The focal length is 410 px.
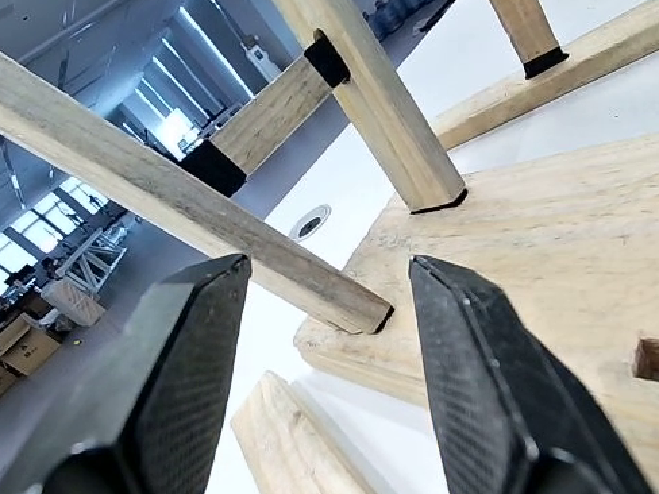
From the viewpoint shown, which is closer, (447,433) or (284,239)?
(447,433)

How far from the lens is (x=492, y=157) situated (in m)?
0.292

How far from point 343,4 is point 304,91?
0.046 metres

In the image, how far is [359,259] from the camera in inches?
10.19

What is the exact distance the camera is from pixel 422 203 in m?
0.241

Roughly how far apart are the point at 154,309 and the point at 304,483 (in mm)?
129

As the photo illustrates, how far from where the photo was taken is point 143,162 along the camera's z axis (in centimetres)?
15.6

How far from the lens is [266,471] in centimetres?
18.4

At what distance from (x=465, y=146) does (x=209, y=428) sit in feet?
1.009

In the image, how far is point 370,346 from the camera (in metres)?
0.192

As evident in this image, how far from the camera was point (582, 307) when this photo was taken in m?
0.136

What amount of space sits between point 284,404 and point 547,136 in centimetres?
23.4

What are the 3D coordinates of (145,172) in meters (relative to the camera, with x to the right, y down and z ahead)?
(-0.069, -0.028, 0.155)

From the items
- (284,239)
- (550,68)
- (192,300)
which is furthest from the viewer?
(550,68)

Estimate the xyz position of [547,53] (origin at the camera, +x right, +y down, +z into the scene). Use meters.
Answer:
(0.153, -0.136, 0.283)

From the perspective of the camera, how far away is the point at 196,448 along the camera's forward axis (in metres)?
0.070

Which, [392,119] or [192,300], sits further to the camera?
[392,119]
